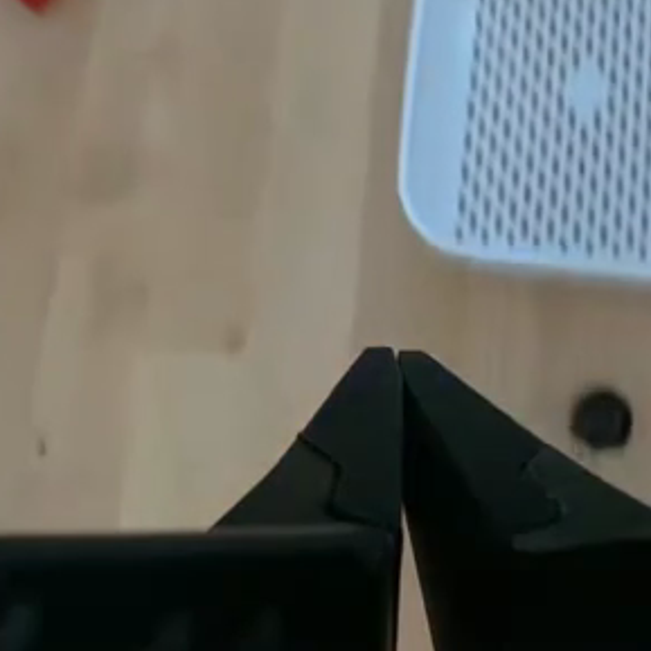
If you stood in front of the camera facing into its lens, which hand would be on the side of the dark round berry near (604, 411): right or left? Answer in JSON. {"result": "left"}
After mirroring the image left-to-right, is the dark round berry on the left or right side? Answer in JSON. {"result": "left"}
